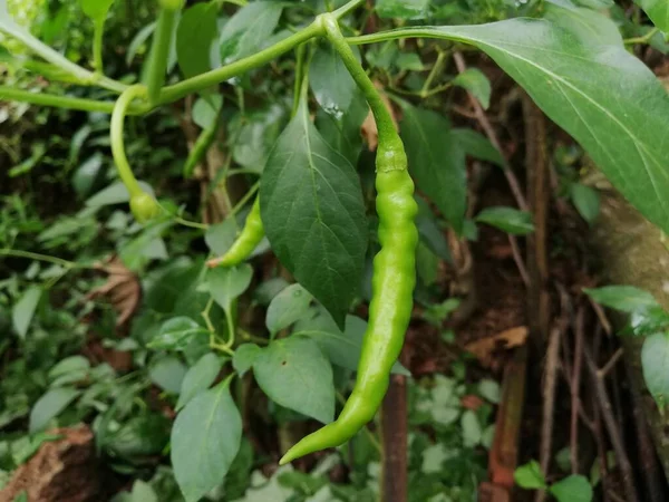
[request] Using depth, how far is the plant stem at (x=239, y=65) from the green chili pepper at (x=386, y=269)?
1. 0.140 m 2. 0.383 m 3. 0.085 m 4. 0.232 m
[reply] 3
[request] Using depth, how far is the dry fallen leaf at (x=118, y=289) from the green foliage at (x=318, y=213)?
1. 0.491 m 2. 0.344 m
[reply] 2
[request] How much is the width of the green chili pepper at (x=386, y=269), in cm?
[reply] 1.2 cm.
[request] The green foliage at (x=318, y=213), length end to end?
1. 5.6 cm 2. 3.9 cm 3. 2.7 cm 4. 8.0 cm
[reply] 4
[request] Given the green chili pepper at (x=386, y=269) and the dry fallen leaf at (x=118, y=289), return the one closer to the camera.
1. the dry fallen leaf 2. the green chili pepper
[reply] 2
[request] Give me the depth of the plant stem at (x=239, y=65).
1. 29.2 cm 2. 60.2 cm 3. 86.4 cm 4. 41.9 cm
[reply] 1
